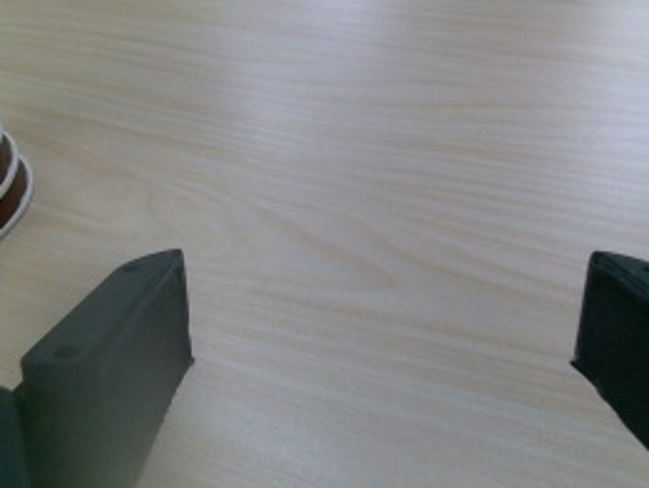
In camera coordinates, the point at [55, 459] has a depth of 7 cm.
The segment joining the point at [396, 429] and the point at [284, 464] has a length of 4 cm.
The estimated depth of the point at [416, 178] from the camera is 24 cm.
Of the pair the point at [142, 143] and the point at [396, 429], the one farther out is the point at [142, 143].
From the camera's viewpoint, the farther of the point at [309, 334] and the point at [284, 464] is the point at [309, 334].
The depth of the point at [297, 324] is 19 cm.
